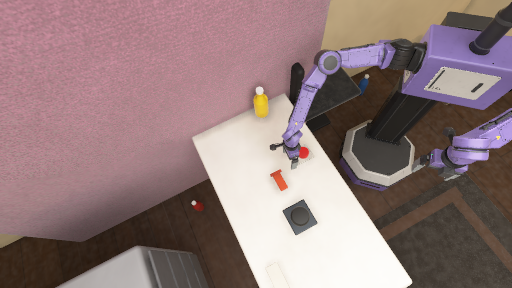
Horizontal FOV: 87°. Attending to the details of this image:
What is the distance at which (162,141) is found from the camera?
4.603 feet

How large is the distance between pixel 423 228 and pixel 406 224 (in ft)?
0.387

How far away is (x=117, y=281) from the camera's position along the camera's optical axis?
1156 mm

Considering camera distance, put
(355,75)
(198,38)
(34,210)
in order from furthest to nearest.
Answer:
1. (355,75)
2. (34,210)
3. (198,38)

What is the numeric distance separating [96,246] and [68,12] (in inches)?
75.11

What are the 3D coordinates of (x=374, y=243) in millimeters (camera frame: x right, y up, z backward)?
(534, -449, -1218)

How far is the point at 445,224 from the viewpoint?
6.313 ft

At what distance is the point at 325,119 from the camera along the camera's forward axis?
90.38 inches

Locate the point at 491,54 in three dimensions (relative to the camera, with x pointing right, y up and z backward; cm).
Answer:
(83.9, 31.9, -96.2)

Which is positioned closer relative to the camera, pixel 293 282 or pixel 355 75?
pixel 293 282

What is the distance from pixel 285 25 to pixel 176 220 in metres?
1.637

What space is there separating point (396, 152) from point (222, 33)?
5.016 ft

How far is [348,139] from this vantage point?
202.8cm

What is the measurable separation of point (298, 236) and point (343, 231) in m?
0.209

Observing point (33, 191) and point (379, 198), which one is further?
point (379, 198)

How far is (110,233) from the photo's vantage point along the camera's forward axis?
2.096 metres

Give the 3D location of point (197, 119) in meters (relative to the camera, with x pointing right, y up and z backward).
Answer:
(-0.300, 0.126, -1.387)

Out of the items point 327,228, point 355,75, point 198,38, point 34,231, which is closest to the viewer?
point 198,38

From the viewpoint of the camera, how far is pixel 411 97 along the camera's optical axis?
147.3 cm

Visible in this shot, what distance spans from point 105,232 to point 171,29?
1.844 metres

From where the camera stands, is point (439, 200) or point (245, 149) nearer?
point (245, 149)

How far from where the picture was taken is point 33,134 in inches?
38.67

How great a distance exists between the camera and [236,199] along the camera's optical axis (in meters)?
1.346
